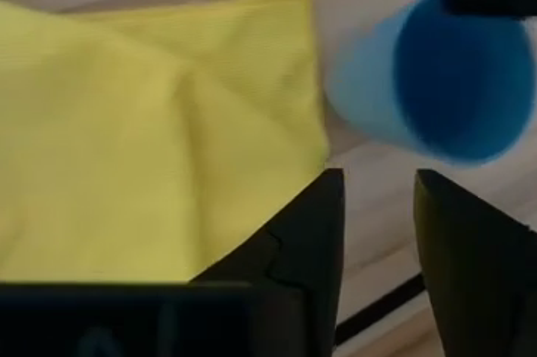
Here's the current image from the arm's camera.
In a horizontally flipped, selfie-style version of this photo, is the cloth at (71, 124) on the right or left?
=> right
After a horizontal flip (left swapped with right), which half of the image would the part of the cloth at (71, 124) be in, left or right?
=> right
